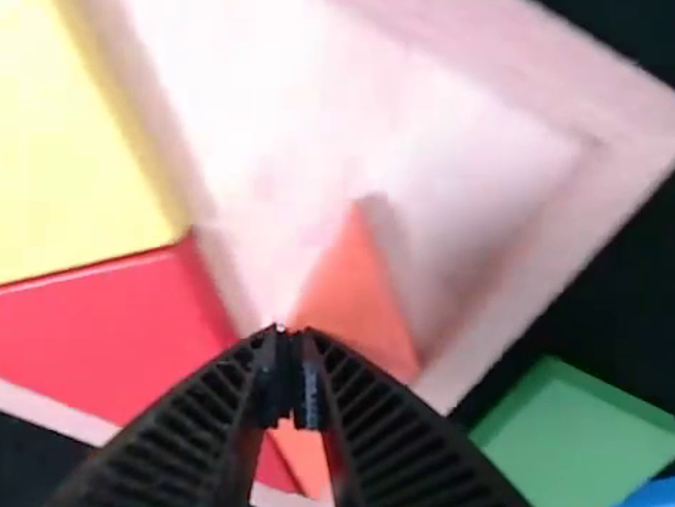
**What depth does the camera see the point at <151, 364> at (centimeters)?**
14 centimeters

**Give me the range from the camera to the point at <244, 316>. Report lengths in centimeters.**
13 centimeters

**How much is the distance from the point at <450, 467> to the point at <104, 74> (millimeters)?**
81 millimeters

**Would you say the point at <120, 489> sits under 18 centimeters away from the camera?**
yes

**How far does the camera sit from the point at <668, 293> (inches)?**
5 inches

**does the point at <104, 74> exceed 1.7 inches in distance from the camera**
yes

